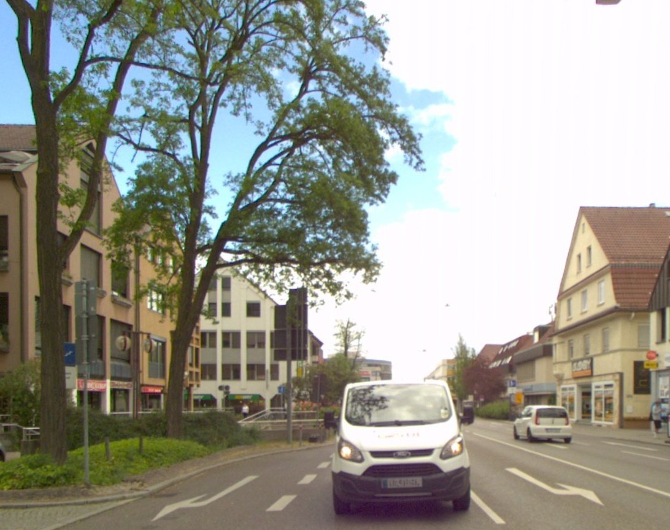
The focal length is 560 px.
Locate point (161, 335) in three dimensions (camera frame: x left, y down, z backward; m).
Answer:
(11.44, 4.90, -38.71)

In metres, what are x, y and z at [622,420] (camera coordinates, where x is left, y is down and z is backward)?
(-17.05, 8.88, -30.44)

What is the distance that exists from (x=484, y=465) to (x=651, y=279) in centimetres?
2511

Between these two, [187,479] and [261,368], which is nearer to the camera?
[187,479]

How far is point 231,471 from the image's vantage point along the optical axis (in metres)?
14.1

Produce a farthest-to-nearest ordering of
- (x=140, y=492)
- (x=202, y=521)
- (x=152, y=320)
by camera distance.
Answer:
(x=152, y=320)
(x=140, y=492)
(x=202, y=521)

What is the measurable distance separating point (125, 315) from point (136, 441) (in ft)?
62.3

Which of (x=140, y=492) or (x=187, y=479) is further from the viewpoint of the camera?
(x=187, y=479)

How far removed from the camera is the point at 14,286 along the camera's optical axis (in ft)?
83.7

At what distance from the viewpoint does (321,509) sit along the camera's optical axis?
339 inches

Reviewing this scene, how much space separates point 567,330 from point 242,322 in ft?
109

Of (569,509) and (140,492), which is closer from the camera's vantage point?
(569,509)

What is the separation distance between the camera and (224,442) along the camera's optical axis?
19479mm

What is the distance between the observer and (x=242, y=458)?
16.9 m

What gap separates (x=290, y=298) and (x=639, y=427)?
873 inches

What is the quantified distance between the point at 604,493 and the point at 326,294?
16159 millimetres

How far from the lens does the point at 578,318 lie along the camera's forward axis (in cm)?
3983

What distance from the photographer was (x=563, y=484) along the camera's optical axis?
9.77m

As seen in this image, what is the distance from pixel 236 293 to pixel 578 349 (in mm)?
35554

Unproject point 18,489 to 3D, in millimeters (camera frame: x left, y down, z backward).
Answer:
(5640, 3997, -9934)

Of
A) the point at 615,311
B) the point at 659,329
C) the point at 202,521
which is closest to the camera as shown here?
the point at 202,521

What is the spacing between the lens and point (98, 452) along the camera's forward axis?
45.8ft

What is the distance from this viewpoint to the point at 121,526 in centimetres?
813
